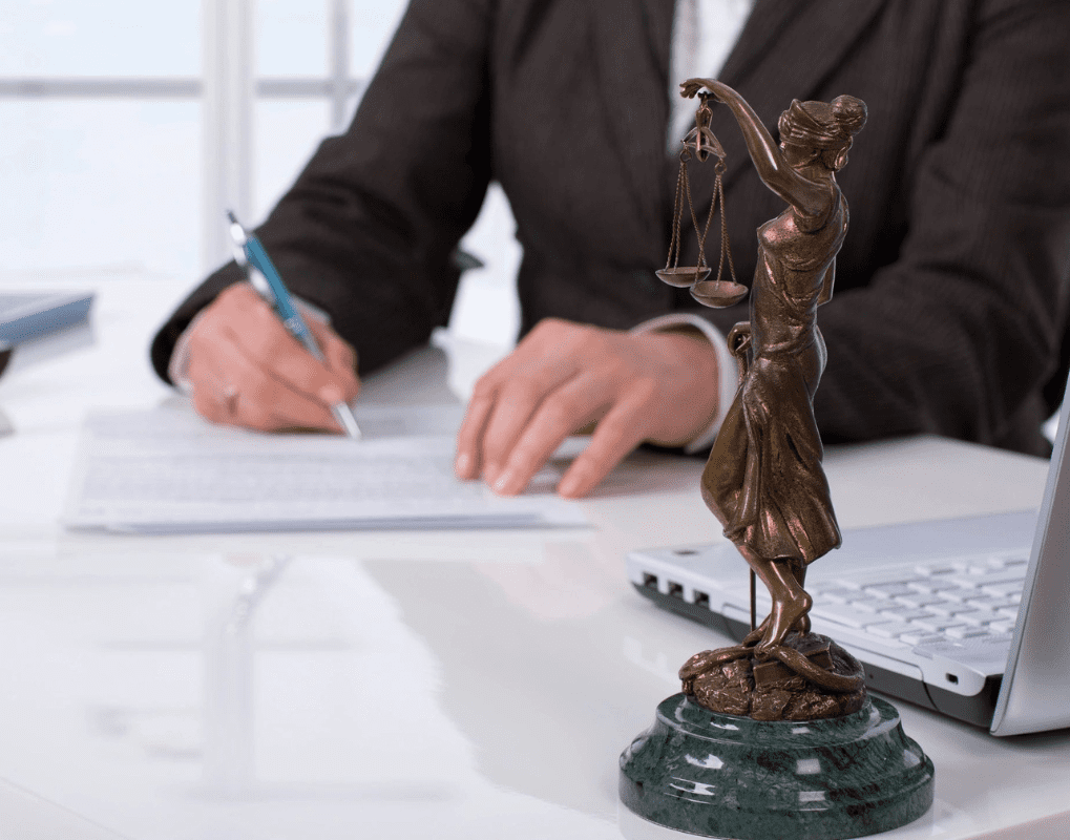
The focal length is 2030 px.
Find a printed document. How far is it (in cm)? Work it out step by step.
Pixel: (287, 478)
Endpoints: (77, 468), (578, 507)
Apparent span = sqrt((578 - 77)^2 + (507 - 468)^2) = 503 px
True span ≈ 24.8 cm
Depth = focal length * true span / apparent span = 2030 * 24.8 / 503 = 100.1 cm
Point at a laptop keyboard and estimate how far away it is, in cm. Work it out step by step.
Pixel: (929, 601)
Endpoints: (811, 611), (1021, 592)
Apparent span = sqrt((1021 - 811)^2 + (611 - 592)^2) = 211 px
True span ≈ 7.7 cm
Depth = focal length * true span / apparent span = 2030 * 7.7 / 211 = 74.1 cm
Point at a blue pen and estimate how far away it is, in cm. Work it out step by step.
Pixel: (280, 303)
Endpoints: (227, 212), (357, 437)
Apparent span = sqrt((357 - 227)^2 + (437 - 212)^2) = 260 px
True span ≈ 15.1 cm
Depth = focal length * true span / apparent span = 2030 * 15.1 / 260 = 117.9 cm
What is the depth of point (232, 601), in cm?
82.0
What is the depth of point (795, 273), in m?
0.62
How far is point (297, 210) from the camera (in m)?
1.38
